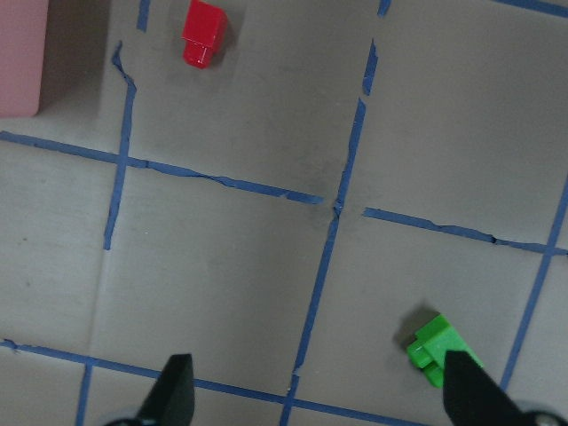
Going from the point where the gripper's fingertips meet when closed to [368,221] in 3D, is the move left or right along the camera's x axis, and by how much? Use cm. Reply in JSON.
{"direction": "right", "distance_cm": 7.9}

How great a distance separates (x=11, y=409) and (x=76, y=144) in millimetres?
333

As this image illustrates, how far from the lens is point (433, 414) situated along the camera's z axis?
0.488 metres

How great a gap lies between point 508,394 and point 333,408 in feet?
0.680

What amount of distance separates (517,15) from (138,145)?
1.354 feet

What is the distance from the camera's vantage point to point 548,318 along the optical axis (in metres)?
0.468

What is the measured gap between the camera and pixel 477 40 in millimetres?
419

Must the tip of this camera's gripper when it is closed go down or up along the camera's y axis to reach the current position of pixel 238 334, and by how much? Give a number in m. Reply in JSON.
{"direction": "down", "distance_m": 0.081}

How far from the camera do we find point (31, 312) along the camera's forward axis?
472 millimetres

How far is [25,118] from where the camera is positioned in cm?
43.6

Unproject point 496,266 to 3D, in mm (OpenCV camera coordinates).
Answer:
(234, 60, 458)

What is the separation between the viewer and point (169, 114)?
1.424 feet

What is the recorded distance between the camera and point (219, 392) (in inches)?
19.12

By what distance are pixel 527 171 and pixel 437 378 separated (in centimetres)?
24.4

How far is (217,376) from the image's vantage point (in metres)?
0.482

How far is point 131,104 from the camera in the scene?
43.2 centimetres

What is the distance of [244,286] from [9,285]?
268 millimetres

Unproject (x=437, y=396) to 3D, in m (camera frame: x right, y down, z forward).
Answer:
(0.179, 0.216, 0.484)

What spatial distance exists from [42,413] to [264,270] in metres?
0.324

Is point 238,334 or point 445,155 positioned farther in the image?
point 238,334

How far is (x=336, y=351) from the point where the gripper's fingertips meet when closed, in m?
0.336

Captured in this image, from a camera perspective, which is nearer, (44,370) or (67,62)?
(67,62)

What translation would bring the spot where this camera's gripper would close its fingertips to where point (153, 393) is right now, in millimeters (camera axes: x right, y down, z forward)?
(-50, -6, -42)

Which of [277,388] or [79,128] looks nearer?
[79,128]

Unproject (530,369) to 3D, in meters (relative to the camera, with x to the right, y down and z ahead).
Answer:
(0.284, 0.182, 0.478)
